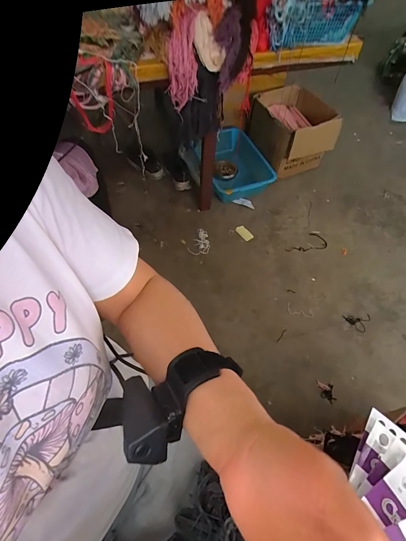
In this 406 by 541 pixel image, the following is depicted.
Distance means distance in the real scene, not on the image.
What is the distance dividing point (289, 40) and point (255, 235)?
28.05 inches

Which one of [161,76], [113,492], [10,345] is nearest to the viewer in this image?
[10,345]

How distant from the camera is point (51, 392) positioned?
210 millimetres

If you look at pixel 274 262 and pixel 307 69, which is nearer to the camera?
pixel 307 69

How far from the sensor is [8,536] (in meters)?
0.200

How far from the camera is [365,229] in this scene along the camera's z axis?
1.421 metres

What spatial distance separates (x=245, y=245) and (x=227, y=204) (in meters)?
0.255

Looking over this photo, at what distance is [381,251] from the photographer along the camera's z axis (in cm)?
135.5

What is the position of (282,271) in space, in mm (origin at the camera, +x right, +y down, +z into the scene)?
(334, 4, 1269)

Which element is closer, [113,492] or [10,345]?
[10,345]

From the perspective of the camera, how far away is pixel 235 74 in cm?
86.6

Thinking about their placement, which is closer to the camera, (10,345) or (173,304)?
(10,345)

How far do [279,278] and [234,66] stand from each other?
76.6 cm

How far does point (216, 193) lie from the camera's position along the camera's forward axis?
58.29 inches

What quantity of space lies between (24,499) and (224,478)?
0.461 feet

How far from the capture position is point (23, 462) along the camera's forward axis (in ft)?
0.680

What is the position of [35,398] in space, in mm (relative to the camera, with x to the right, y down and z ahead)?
(-112, 86, 204)

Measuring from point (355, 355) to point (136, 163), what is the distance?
1380mm

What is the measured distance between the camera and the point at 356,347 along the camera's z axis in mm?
1098

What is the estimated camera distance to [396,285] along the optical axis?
49.66 inches

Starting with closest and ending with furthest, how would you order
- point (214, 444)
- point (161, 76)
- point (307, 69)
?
1. point (214, 444)
2. point (161, 76)
3. point (307, 69)

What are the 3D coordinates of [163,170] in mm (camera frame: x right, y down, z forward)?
(-205, -523, 1569)

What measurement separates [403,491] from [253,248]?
1.105 meters
